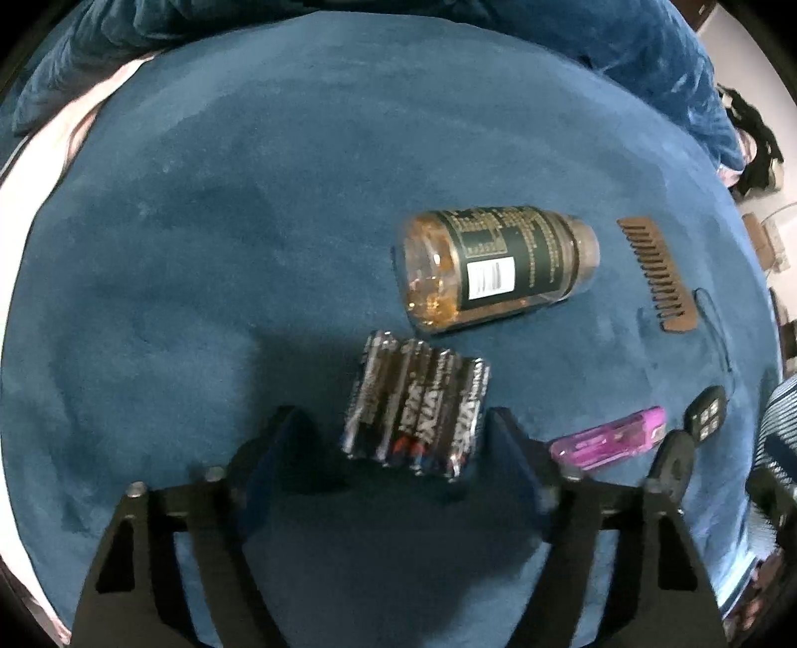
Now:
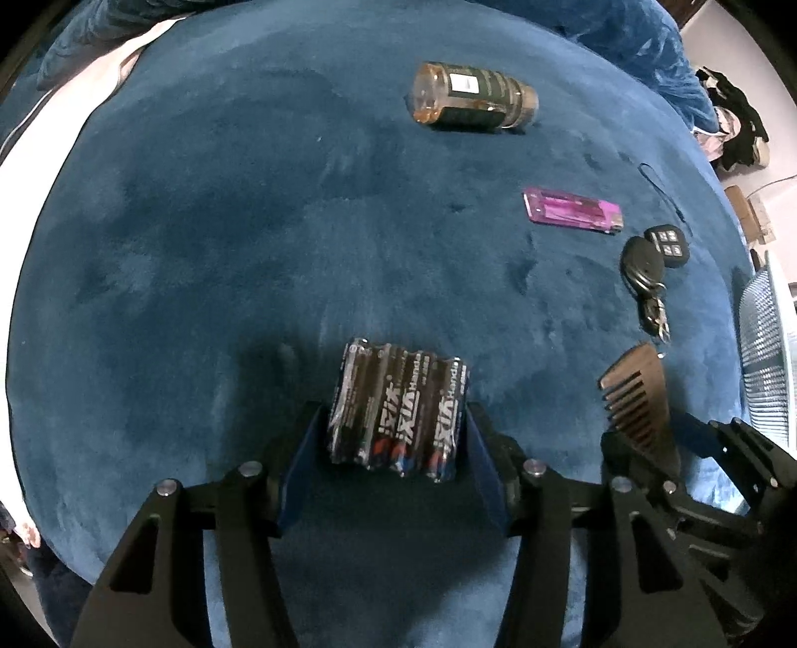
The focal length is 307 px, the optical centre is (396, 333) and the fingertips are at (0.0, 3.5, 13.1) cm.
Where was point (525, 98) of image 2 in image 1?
[583, 252]
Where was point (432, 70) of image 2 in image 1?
[429, 241]
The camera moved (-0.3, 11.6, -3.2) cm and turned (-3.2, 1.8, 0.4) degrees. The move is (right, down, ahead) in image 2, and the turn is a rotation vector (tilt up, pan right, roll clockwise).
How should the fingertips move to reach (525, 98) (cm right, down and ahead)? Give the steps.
Same point in image 1: (583, 252)
Lens distortion: too large to triangulate
Estimated depth ≈ 14.9 cm
Right of the camera ≈ 8.7 cm
Down from the camera ≈ -15.9 cm
From the fingertips = (right, down, depth) - fingertips = (8.7, -15.9, 14.9) - (0.0, 3.5, 13.1) = (8.7, -19.4, 1.8) cm
Between the fingers? no
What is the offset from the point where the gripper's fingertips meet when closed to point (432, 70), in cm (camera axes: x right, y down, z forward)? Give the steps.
Same point in image 1: (429, 241)
Lens distortion: too large to triangulate
Estimated depth ≈ 13.1 cm
Right of the camera ≈ 2.1 cm
Down from the camera ≈ -15.5 cm
From the fingertips = (right, down, depth) - fingertips = (2.1, -15.5, 13.1) - (0.0, 3.5, 13.1) = (2.1, -19.0, 0.0) cm
Between the fingers? no
